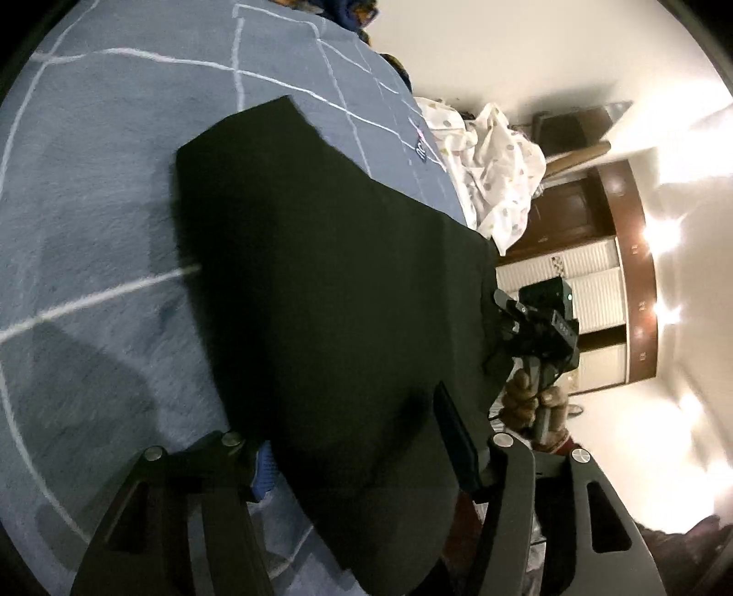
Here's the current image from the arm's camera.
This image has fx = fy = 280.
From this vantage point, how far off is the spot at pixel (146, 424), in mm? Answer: Around 65 millimeters.
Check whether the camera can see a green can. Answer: no
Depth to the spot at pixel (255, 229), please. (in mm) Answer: Approximately 86 millimeters.
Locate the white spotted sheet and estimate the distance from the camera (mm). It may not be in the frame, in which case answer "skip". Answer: (495, 173), 803 millimeters
